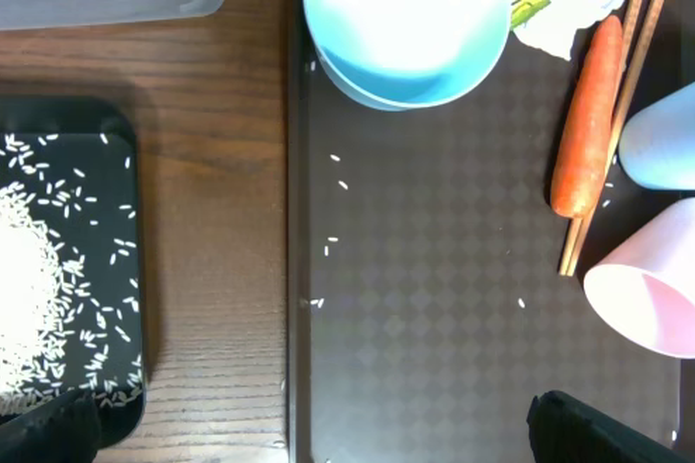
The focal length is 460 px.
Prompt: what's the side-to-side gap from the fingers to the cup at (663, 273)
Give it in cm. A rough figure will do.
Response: right by 19

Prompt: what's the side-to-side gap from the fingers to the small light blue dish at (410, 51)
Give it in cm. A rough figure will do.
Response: right by 6

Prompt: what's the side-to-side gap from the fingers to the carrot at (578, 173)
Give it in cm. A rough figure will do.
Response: right by 17

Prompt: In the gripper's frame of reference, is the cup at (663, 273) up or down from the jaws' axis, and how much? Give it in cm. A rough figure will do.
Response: down by 5

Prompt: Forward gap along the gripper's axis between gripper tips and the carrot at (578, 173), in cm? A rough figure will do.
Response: 21

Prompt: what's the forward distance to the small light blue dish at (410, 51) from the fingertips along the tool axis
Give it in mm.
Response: 250

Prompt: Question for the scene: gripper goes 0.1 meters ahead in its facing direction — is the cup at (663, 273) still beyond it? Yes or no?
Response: Yes

